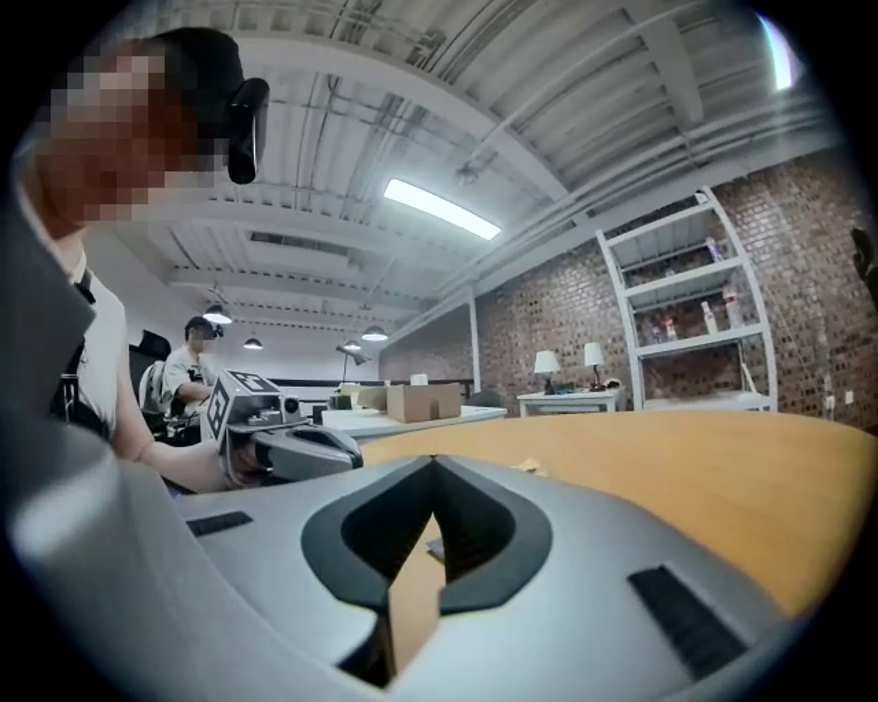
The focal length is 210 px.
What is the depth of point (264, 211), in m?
1.748
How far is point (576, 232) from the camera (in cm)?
191.9
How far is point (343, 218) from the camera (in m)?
2.228
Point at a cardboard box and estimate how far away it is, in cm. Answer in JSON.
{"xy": [409, 403], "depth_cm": 70.0}
